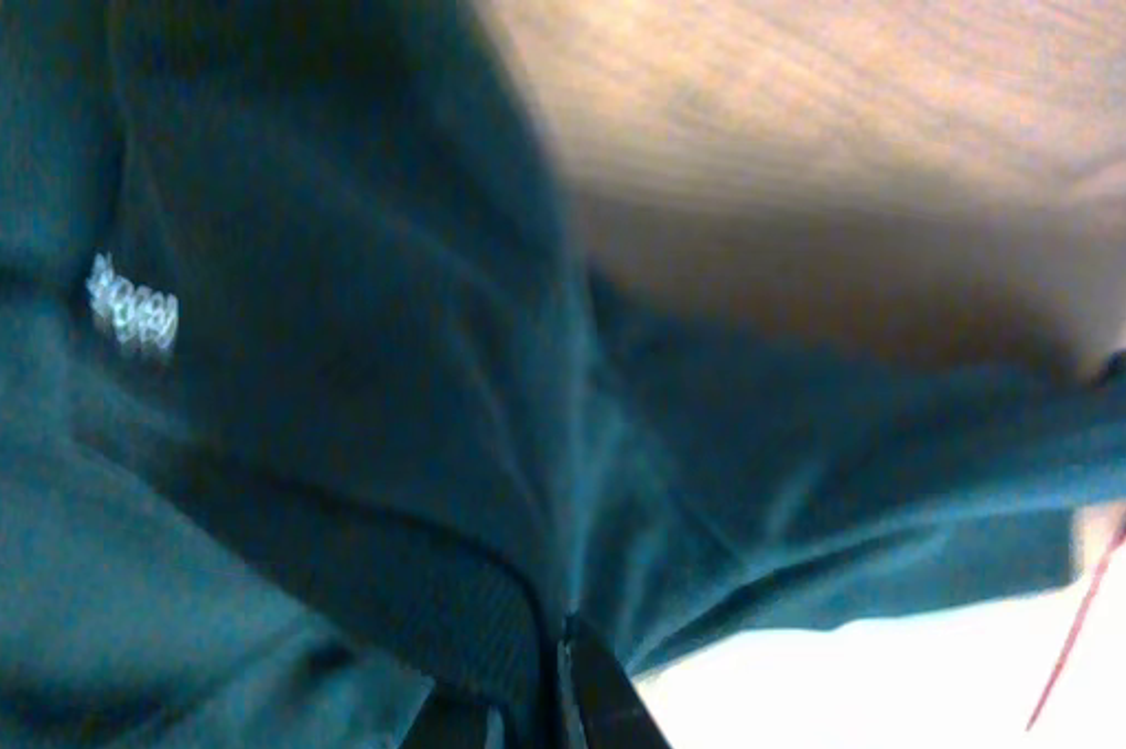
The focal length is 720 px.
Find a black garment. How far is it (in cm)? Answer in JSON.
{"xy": [65, 659], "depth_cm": 20.3}
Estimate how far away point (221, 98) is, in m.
0.17
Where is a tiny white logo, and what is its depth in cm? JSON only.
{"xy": [137, 311], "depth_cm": 17.6}
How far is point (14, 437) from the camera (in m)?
0.18
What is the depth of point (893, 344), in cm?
32.4
